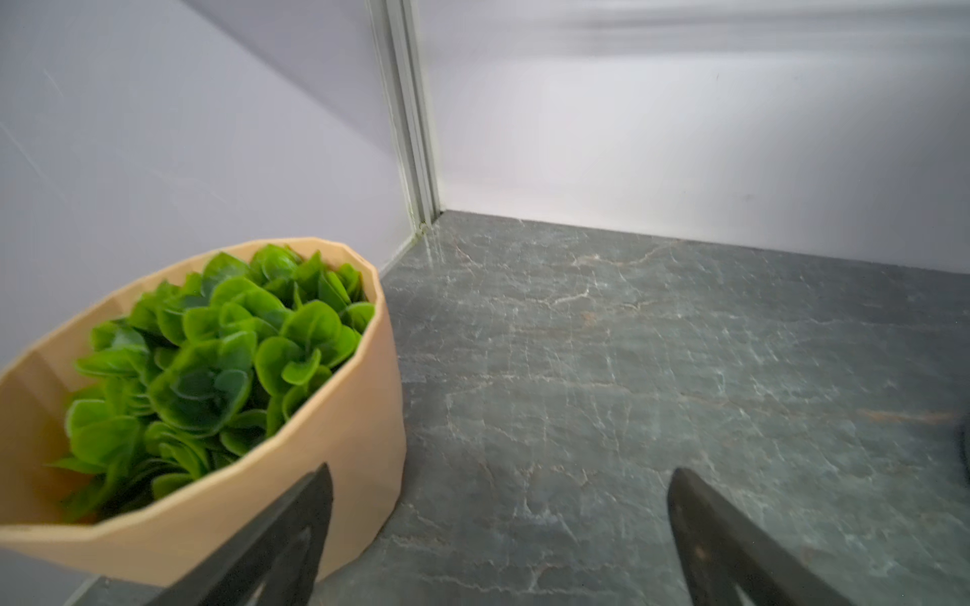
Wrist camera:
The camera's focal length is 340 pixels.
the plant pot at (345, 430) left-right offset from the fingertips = Left 2.1 inches
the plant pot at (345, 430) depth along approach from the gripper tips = 1.2 inches
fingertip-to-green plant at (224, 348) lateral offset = Left 4.0 inches
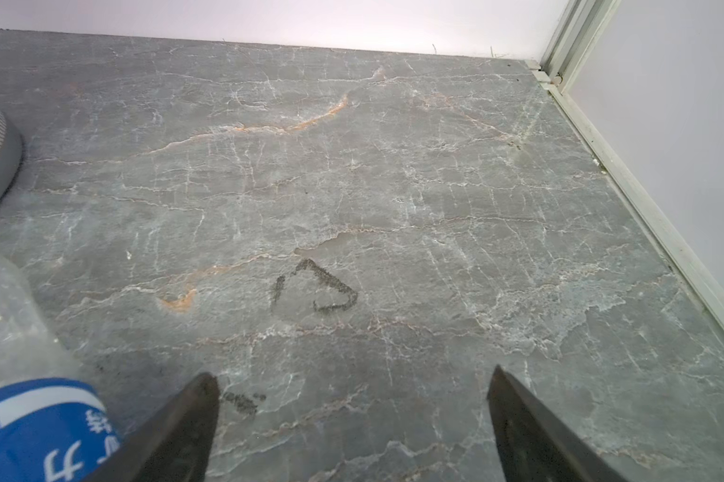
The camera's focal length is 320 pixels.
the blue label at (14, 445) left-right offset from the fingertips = Left 3.8 inches
